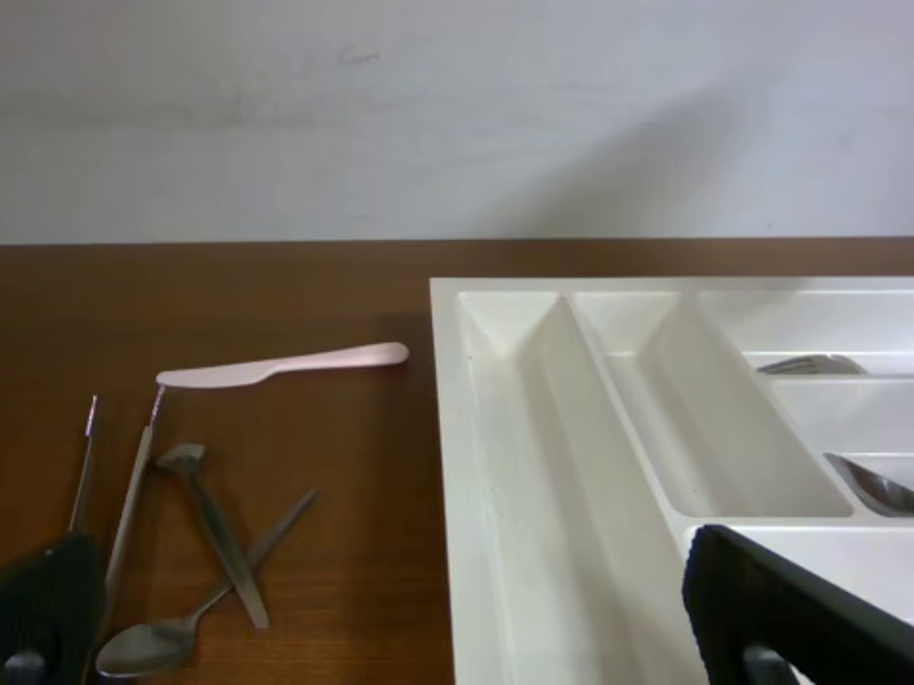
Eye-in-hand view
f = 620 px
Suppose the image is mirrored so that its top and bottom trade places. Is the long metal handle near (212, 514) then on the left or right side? left
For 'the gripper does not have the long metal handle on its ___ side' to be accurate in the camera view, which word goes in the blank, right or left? right
